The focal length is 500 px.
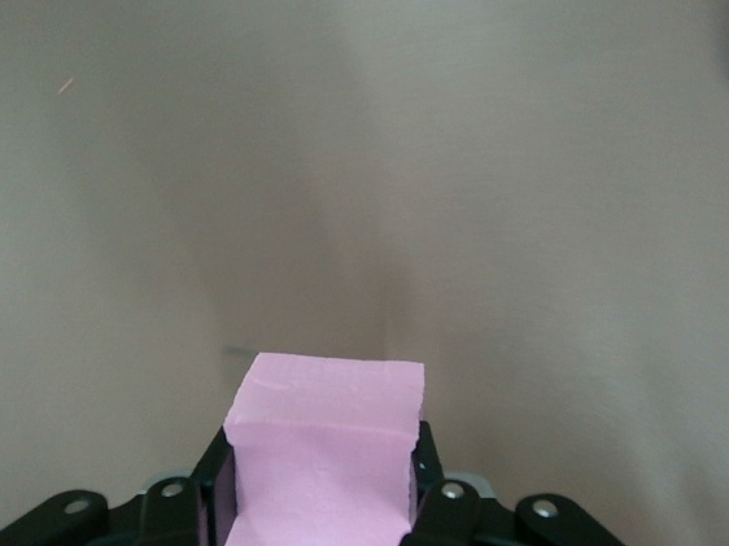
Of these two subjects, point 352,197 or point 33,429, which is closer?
point 352,197

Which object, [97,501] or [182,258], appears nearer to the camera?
[97,501]

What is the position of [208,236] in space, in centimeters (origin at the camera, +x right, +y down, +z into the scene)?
(-7.7, -1.8, 24.6)

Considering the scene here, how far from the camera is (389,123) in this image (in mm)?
233

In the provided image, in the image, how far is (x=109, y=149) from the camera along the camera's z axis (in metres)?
0.250

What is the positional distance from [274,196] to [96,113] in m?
0.101

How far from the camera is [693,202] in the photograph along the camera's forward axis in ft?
0.722

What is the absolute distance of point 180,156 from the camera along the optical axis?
0.245 m

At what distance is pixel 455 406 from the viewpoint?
0.238 metres

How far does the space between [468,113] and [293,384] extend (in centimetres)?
14.5

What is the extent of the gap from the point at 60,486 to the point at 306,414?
0.205 metres

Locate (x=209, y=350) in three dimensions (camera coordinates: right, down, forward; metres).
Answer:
(-0.078, 0.039, 0.250)

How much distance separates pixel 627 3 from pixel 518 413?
0.188 metres

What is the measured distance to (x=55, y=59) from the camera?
25.0cm

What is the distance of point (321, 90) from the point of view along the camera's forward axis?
0.235 meters

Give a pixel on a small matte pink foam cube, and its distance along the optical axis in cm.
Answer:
(321, 458), 14.0 cm

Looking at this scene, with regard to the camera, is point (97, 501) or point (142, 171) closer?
point (97, 501)

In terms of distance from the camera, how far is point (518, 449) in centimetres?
23.6
